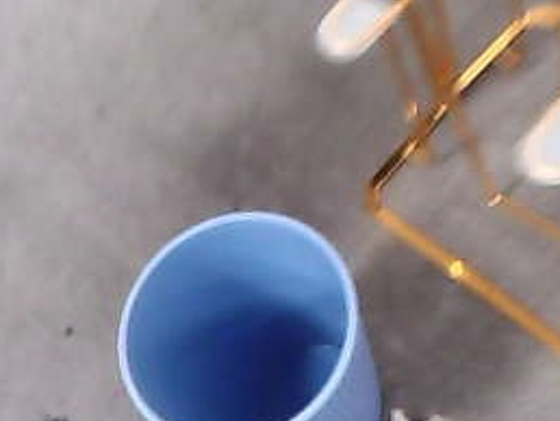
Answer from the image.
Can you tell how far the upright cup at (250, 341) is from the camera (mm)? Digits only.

406

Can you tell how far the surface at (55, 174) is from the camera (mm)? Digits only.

504

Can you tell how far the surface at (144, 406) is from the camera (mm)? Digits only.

316

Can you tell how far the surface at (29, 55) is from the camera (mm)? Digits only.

545

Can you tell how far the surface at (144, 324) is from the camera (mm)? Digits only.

341

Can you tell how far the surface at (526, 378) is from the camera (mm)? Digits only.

393

